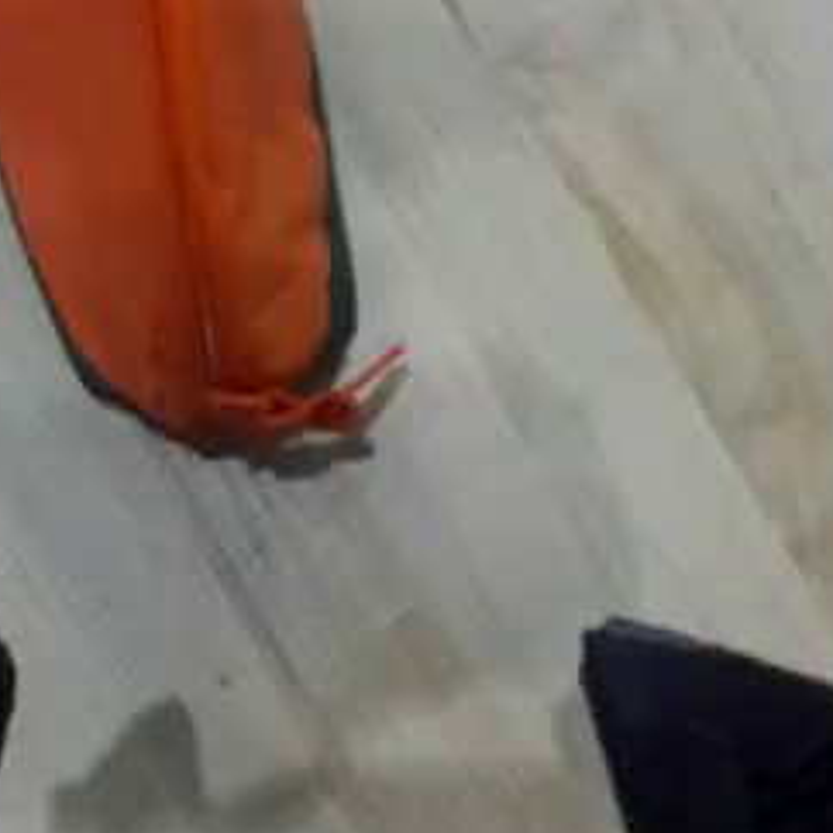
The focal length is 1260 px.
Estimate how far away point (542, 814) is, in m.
0.333
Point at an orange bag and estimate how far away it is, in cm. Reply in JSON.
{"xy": [149, 87], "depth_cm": 26.3}
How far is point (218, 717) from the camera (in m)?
0.337
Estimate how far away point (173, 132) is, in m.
0.259
